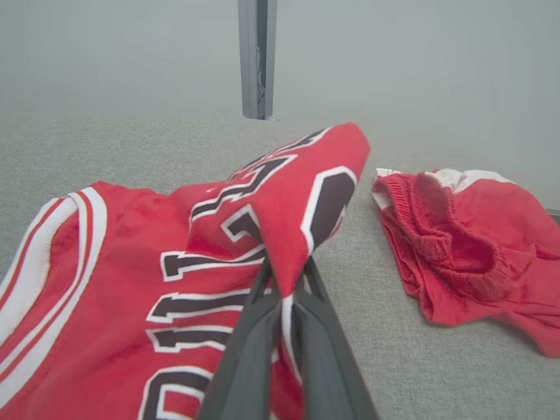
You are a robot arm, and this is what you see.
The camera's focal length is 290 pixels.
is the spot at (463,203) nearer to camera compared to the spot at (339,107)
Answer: yes
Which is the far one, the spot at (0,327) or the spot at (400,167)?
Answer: spot at (400,167)
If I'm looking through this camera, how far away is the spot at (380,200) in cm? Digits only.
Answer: 25.0
